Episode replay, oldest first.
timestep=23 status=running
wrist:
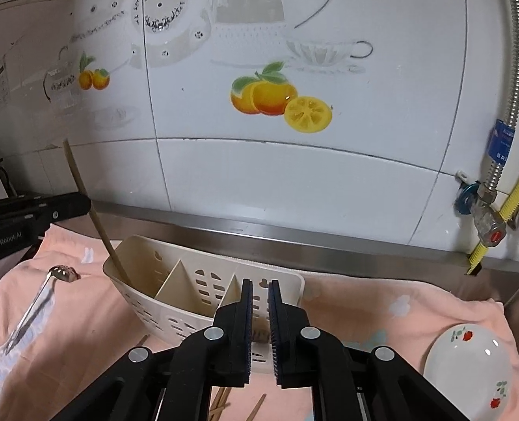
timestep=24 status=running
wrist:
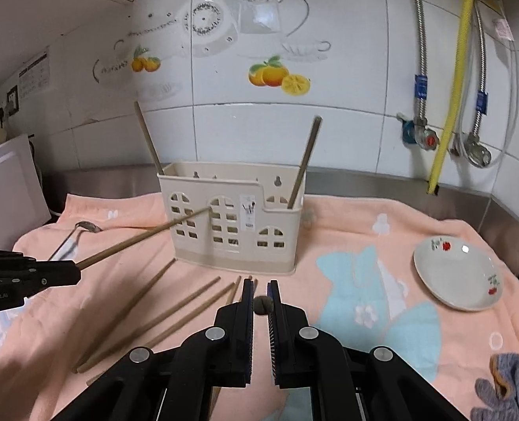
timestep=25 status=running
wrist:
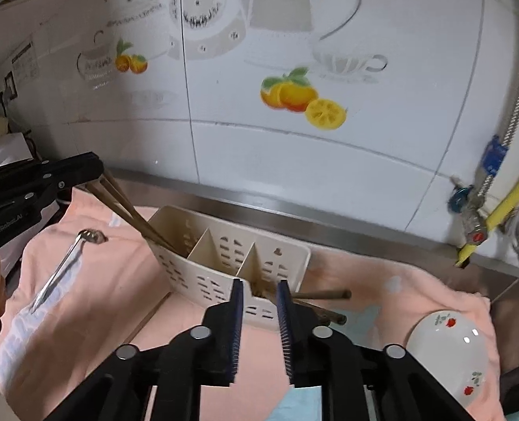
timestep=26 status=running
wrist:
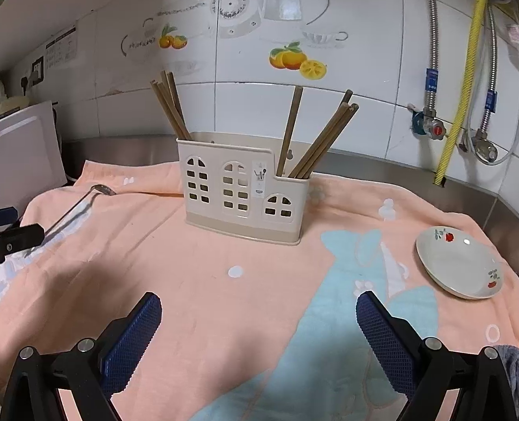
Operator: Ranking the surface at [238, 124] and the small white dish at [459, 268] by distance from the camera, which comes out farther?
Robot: The surface at [238, 124]
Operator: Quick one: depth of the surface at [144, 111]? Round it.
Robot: 18 in
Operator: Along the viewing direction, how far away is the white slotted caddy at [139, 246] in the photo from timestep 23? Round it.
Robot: 10 in
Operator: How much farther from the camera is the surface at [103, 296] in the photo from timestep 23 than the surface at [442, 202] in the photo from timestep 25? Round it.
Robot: 2 in
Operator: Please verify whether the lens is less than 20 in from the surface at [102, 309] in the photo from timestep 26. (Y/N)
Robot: Y
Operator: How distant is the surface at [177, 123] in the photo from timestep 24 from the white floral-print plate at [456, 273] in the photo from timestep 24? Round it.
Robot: 22 in
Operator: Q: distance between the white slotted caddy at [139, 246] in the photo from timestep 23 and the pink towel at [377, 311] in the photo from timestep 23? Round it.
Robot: 13 in
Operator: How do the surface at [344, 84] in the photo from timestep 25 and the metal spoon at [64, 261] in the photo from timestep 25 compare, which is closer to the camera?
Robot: The surface at [344, 84] in the photo from timestep 25
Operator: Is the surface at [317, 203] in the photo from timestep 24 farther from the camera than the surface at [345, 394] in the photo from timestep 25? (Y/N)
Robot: Y
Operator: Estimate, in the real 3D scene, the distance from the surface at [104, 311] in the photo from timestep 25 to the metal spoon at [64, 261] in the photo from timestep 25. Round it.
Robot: 6 in
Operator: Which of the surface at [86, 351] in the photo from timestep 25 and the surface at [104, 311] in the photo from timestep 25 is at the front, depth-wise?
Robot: The surface at [86, 351] in the photo from timestep 25
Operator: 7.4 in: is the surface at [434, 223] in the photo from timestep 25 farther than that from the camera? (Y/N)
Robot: Y
